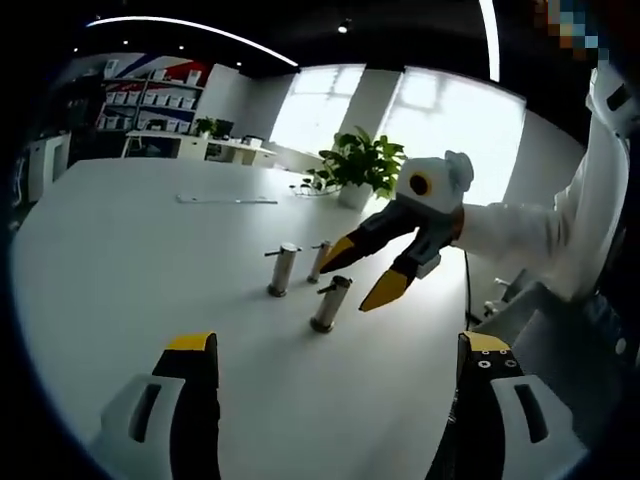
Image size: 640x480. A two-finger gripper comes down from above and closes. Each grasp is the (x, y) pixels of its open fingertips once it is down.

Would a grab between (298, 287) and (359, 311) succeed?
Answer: Yes

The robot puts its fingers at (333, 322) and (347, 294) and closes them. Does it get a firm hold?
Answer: Yes

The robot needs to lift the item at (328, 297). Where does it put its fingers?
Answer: [[314, 285], [347, 321]]

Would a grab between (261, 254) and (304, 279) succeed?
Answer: Yes

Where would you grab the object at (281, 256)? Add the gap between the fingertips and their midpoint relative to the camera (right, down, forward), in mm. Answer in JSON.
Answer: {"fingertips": [[257, 268], [298, 266]], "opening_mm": 56, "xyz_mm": [-64, 28, 243]}

